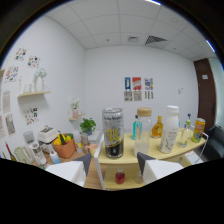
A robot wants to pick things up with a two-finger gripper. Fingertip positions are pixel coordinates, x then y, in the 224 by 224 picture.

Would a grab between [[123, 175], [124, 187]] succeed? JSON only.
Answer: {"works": false, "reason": "misses"}

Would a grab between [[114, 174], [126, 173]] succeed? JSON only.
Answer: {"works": true}

